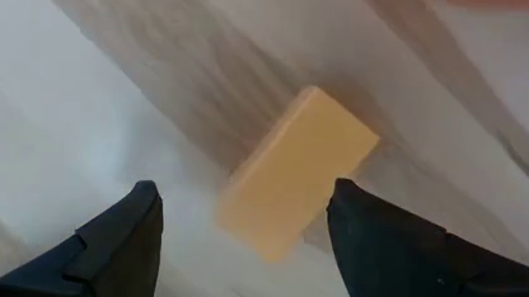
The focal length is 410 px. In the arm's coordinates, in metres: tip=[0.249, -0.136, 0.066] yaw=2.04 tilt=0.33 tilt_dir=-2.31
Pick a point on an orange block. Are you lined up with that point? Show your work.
Orange block: at (298, 170)
Spot straight below the gripper: (247, 179)
Error right in the picture ≈ 0.017 m
Error up in the picture ≈ 0.003 m
Picture right, in the arm's axes = (cos(yaw), sin(yaw)) = (cos(2.04), sin(2.04)) = (-0.452, 0.892)
Picture up, in the arm's axes = (-sin(yaw), cos(yaw)) = (-0.892, -0.452)
Move = error right × picture right + error up × picture up = 0.017 × (-0.452, 0.892) + 0.003 × (-0.892, -0.452) = (-0.010, 0.014) m
Goal = tip + move = (0.249, -0.136) + (-0.010, 0.014) = (0.239, -0.122) m
Distance to move = √((-0.010)² + 0.014²) = 0.017 m
Lined up (within 0.02 m)? 0.017 < 0.02, so yes
